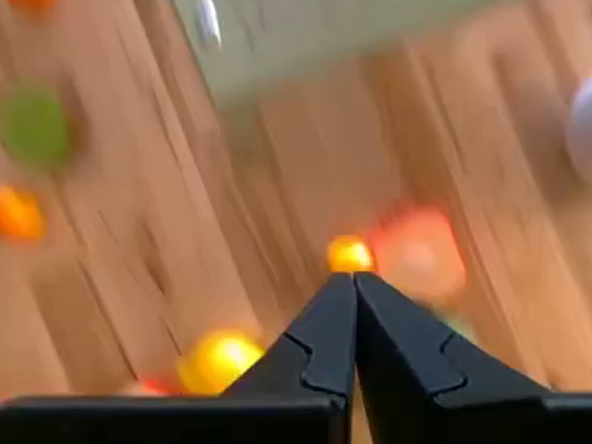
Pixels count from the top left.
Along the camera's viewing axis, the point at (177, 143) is 0.337 meters out.
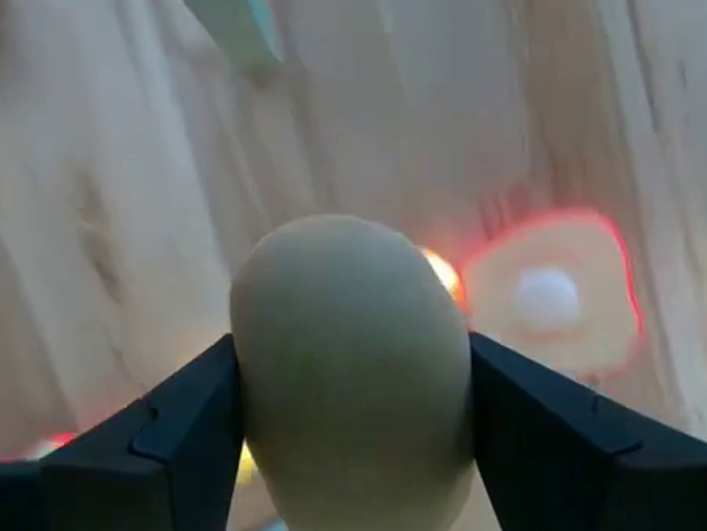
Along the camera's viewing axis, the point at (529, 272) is 0.180 meters out.
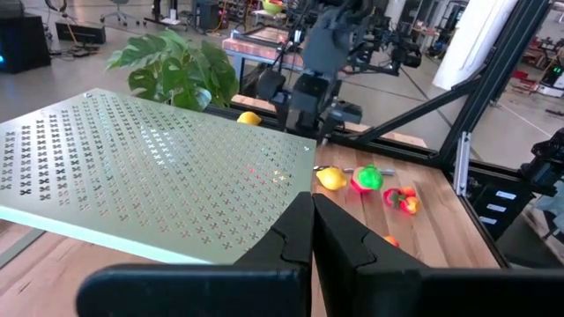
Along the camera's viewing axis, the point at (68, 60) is 3.131 meters out.
